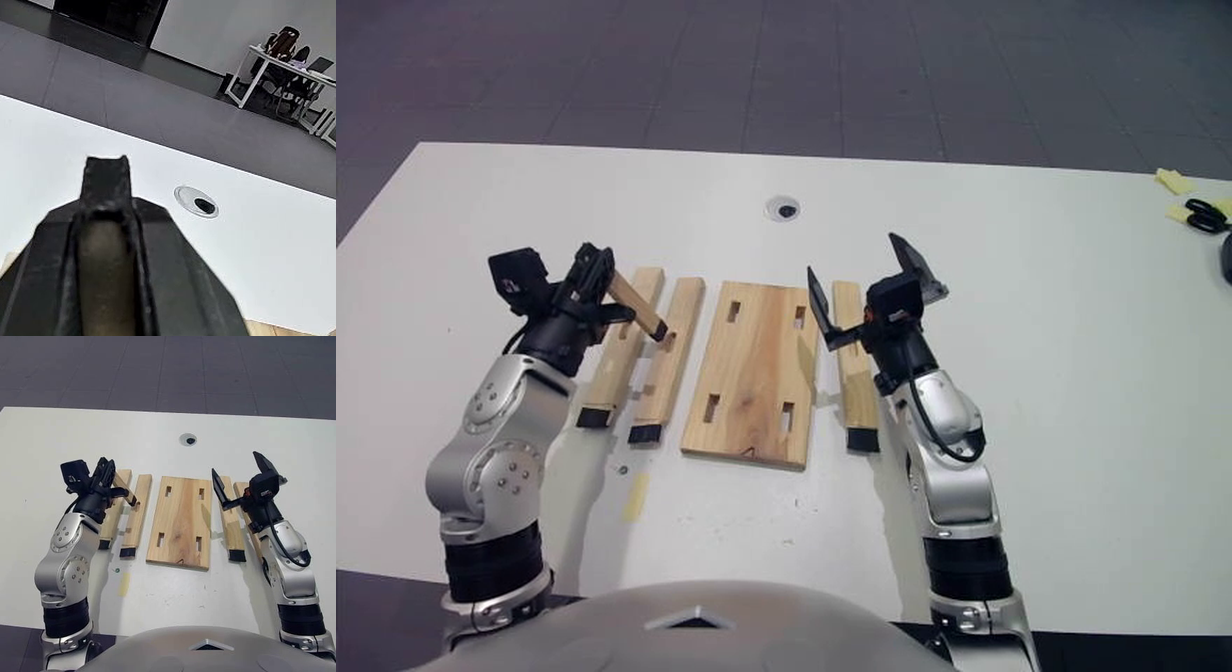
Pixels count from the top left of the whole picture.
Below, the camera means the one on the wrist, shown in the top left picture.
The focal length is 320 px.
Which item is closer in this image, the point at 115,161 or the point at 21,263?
the point at 21,263

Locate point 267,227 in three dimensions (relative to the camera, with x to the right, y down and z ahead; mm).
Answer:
(128, 79, 435)

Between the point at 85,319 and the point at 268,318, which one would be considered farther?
the point at 268,318

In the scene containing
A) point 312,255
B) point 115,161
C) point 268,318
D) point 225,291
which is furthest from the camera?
point 312,255

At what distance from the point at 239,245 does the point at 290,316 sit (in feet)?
0.29

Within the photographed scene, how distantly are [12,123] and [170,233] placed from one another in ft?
1.21

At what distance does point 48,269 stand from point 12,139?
33.2cm

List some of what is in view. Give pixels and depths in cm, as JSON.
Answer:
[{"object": "crossbar", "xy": [108, 317], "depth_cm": 6.9}]

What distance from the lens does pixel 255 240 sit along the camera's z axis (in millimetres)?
395

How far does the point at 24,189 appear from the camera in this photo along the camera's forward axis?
0.29 meters

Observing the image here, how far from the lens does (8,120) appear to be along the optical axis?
15.14 inches

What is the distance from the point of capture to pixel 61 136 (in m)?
0.41

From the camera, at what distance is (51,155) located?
360 millimetres

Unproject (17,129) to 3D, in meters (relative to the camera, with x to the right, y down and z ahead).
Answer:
(-0.180, -0.046, 0.375)

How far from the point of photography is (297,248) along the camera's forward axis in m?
0.42

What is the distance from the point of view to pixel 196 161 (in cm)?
52.8

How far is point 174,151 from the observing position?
519 mm

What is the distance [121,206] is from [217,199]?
0.39 m
